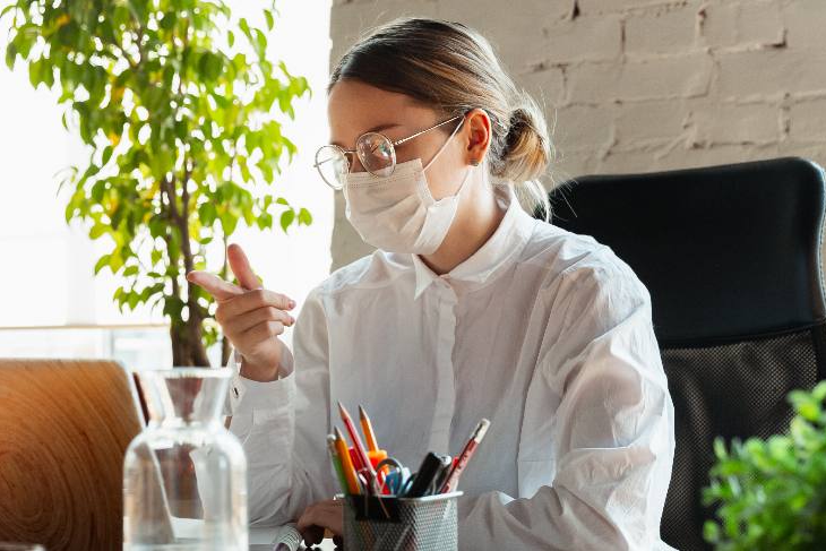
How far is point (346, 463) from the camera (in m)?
0.902
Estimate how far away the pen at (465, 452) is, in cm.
95.9
